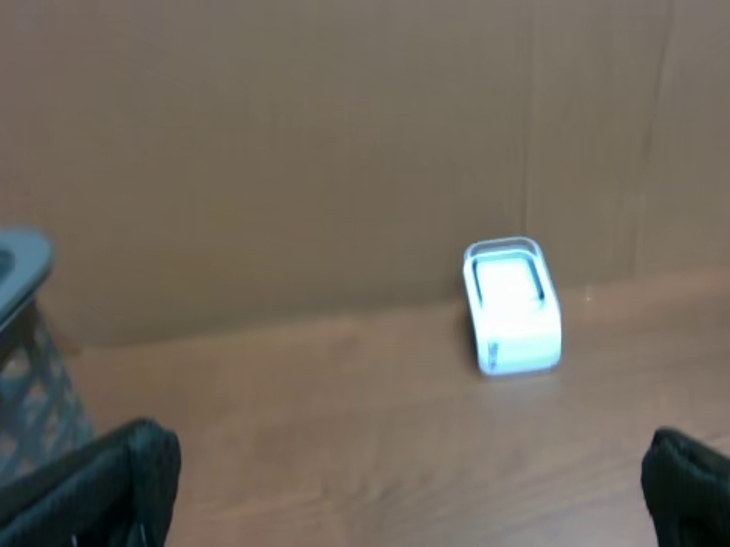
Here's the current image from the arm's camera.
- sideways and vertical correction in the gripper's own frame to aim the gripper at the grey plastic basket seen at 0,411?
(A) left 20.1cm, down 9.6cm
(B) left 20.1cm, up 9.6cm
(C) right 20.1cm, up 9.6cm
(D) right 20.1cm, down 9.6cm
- (A)
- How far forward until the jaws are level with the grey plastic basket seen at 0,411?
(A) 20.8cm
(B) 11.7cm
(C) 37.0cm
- (B)
